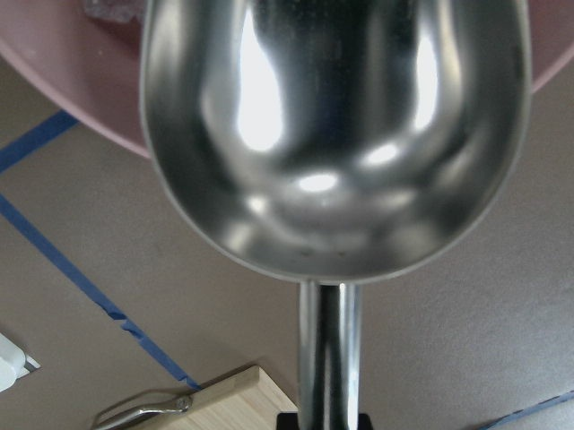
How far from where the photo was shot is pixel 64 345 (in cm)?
29.9

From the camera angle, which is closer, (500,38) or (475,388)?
(500,38)

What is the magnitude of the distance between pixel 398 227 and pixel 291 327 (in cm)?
20.3

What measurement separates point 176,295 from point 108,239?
5.8 centimetres

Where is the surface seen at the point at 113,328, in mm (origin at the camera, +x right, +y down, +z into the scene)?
(-124, 81, 294)

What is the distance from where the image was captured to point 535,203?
0.262 m

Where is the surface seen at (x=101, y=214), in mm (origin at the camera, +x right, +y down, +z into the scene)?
(-112, 1, 250)

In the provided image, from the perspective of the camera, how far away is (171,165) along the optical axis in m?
0.115

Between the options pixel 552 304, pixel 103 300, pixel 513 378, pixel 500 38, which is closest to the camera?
pixel 500 38

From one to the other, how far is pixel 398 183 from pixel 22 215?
0.755 ft

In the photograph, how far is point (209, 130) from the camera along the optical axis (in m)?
0.120

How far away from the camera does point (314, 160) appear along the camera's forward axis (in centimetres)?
11.8

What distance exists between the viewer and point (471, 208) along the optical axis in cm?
12.0

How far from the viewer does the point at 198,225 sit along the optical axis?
11.0 cm

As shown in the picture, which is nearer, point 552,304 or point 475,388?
point 552,304

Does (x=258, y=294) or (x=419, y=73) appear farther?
(x=258, y=294)

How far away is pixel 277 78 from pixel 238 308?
0.673ft

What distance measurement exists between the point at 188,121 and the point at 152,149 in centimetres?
1.3

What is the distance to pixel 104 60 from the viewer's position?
0.146 meters

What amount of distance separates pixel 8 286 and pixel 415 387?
0.312 metres

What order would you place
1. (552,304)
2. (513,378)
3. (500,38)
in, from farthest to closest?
(513,378)
(552,304)
(500,38)

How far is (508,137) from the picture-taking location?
0.387 feet

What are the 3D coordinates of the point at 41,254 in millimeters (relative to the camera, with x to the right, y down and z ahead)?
(-156, 26, 262)
